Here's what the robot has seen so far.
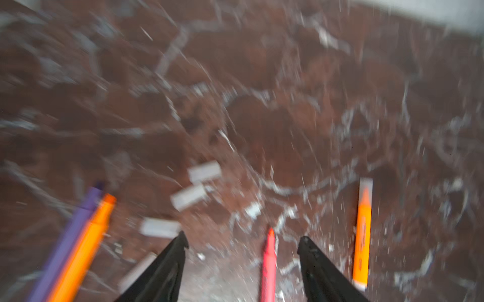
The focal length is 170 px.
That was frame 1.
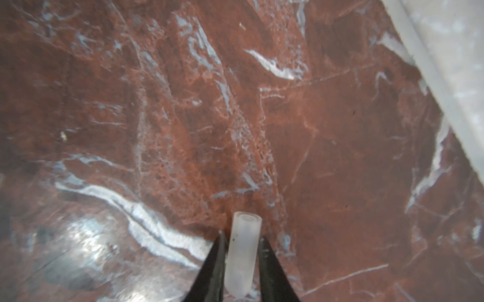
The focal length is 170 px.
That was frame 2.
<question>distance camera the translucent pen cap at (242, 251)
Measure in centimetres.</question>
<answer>9.6 centimeters</answer>
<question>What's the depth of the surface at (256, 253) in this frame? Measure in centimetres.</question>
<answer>9.7 centimeters</answer>
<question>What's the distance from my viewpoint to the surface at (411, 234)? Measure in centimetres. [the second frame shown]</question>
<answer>11.3 centimeters</answer>
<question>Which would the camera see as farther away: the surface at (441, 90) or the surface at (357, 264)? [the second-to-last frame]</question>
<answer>the surface at (441, 90)</answer>
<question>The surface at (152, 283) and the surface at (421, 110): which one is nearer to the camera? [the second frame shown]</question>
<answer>the surface at (152, 283)</answer>
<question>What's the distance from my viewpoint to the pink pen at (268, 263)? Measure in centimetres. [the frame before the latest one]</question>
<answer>20.7 centimeters</answer>
